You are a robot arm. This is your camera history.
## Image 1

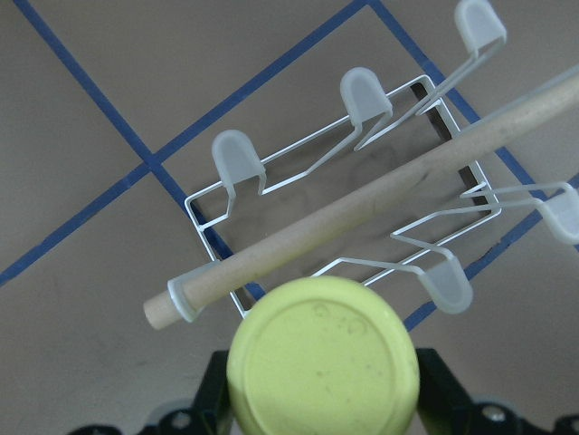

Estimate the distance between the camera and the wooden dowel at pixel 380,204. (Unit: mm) about 176 mm
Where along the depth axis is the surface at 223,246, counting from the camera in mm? about 343 mm
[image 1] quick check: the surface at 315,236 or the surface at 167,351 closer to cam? the surface at 315,236
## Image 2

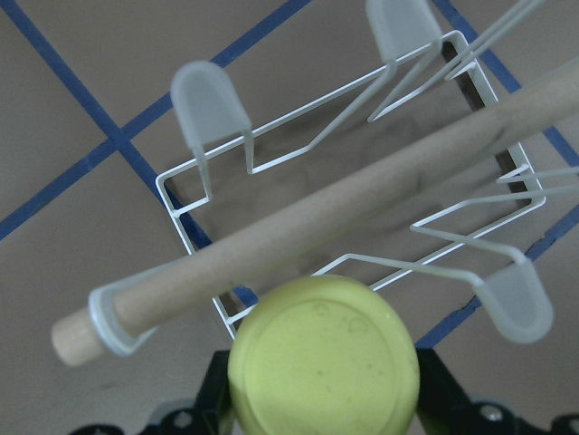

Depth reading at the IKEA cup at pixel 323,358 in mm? about 131 mm
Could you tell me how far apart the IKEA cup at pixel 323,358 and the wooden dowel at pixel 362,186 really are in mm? about 56 mm
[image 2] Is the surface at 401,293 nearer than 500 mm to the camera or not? yes
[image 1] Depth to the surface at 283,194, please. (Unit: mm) about 346 mm
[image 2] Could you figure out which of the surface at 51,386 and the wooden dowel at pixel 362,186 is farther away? the surface at 51,386
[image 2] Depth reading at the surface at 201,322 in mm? about 279 mm
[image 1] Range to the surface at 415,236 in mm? about 351 mm
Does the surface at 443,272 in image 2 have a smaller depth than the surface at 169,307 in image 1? no
